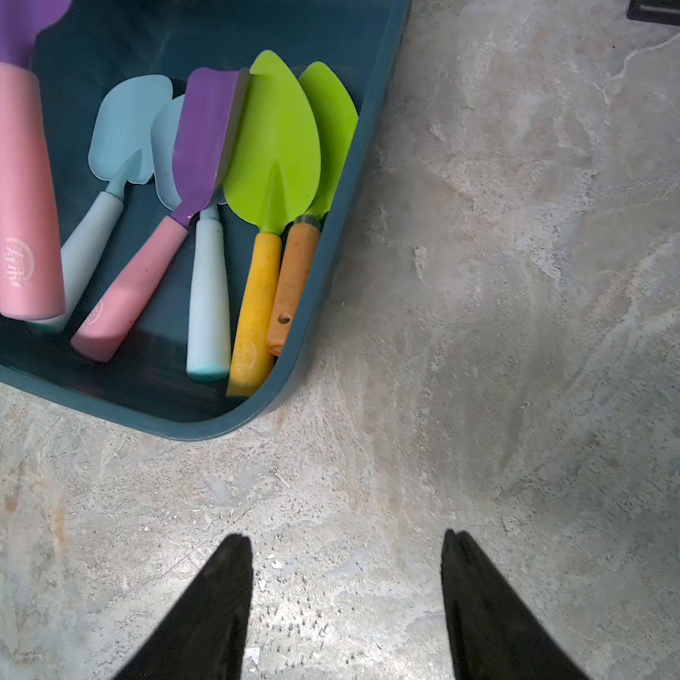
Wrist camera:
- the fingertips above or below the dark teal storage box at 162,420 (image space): Below.
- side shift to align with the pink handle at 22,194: 15.4 cm to the left.
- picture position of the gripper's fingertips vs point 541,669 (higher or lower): Higher.
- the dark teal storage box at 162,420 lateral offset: 7.8 cm to the left.
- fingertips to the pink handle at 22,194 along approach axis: 13.1 cm.
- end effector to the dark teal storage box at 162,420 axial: 7.3 cm.
